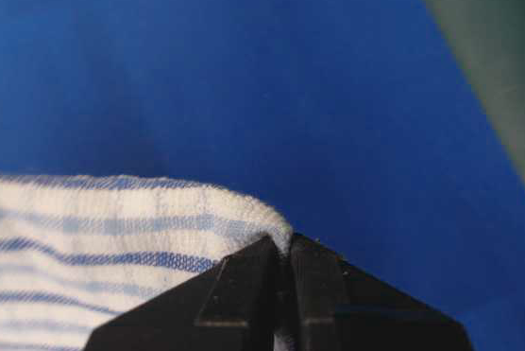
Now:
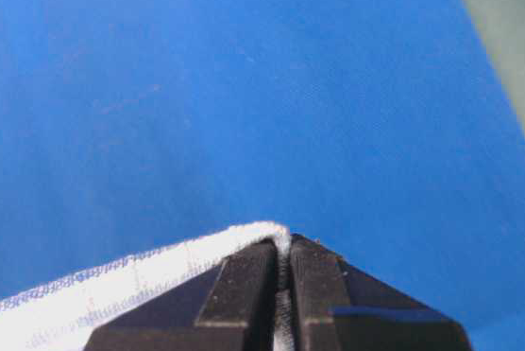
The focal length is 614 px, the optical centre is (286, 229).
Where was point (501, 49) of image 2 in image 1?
[487, 78]
